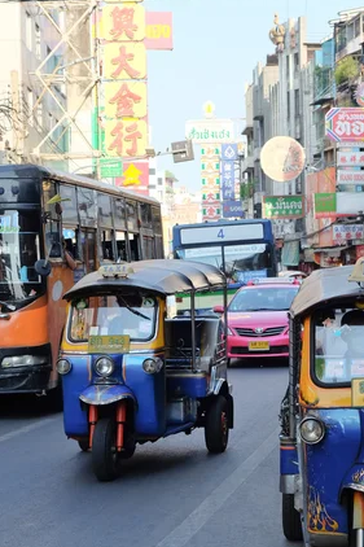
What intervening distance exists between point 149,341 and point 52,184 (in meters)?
5.69

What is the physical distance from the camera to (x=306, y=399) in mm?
6602

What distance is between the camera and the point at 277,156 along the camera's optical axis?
54478mm

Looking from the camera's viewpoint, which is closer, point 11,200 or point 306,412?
point 306,412

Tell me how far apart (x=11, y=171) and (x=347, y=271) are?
8791mm

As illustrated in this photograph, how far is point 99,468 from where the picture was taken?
34.1ft

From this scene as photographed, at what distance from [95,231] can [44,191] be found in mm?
3200

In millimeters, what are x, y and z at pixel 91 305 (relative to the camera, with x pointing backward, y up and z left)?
(-11262, -318, 910)

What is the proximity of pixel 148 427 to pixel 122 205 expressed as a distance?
1058 cm

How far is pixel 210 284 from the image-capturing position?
1284 centimetres

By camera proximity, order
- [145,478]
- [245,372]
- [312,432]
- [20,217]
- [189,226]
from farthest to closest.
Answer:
[189,226], [245,372], [20,217], [145,478], [312,432]

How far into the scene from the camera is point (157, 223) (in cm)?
2488

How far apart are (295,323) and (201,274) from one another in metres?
5.43

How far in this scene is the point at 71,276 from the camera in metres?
16.8

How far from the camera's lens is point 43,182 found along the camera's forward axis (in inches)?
613

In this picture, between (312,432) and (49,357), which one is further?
(49,357)

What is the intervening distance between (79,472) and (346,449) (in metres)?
5.16

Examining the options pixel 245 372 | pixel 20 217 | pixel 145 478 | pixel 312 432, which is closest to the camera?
pixel 312 432

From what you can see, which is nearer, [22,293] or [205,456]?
[205,456]

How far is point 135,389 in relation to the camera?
35.2 feet

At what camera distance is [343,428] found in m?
6.42

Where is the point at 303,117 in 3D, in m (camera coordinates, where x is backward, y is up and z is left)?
(-77.34, 10.87, -8.48)

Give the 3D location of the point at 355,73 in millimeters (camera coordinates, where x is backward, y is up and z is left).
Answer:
(-59406, 10728, -9308)
